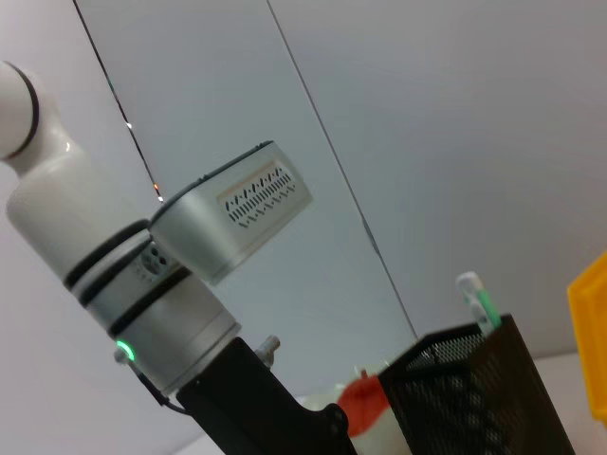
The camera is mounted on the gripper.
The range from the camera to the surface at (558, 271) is five hundred ninety millimetres.
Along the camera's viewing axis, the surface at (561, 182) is five hundred sixty-five millimetres out.
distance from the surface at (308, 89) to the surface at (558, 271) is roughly three hundred seventy-two millimetres
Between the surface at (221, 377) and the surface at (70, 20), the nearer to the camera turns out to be the surface at (221, 377).
